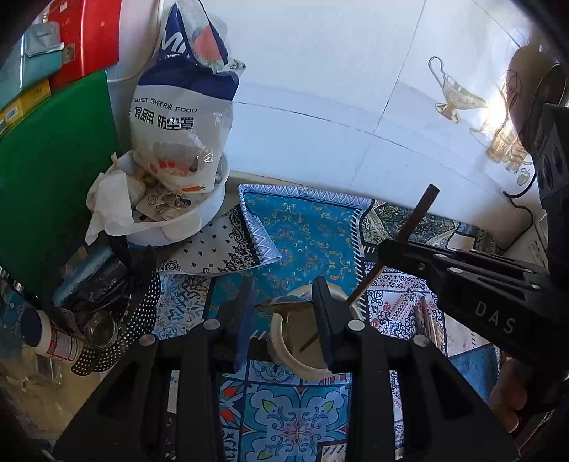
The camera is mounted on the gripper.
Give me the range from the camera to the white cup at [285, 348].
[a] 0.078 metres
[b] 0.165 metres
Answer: [b]
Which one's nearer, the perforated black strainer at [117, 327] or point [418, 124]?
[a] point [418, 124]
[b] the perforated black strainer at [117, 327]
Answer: [b]
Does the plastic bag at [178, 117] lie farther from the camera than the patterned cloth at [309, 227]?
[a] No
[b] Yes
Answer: [a]
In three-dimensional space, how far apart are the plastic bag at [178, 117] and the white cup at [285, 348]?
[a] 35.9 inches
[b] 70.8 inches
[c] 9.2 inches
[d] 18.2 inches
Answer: [c]
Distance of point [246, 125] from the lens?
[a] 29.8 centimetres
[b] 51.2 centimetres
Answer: [a]
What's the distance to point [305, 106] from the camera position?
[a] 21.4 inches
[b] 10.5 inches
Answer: [b]
